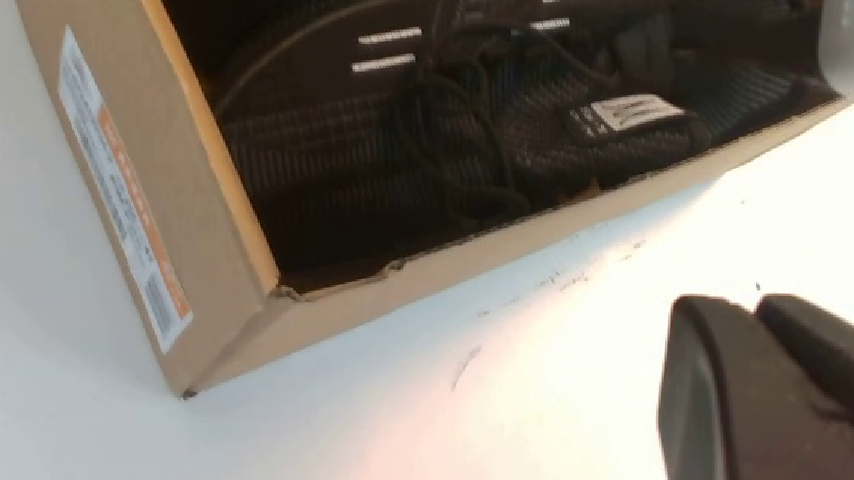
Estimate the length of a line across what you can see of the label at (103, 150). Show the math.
Actual size: about 10.8 cm
Opposite edges: (62, 47), (177, 336)
Size in the image = sqrt((177 - 62)^2 + (336 - 47)^2) = 311 px
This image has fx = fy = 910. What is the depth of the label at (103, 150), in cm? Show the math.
Depth = focal length * actual size / size in the image = 910 * 10.8 / 311 = 31.6 cm
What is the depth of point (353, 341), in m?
0.377
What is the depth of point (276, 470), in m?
0.344
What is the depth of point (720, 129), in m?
0.370
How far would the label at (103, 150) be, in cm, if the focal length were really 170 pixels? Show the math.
Depth = focal length * actual size / size in the image = 170 * 10.8 / 311 = 5.9 cm
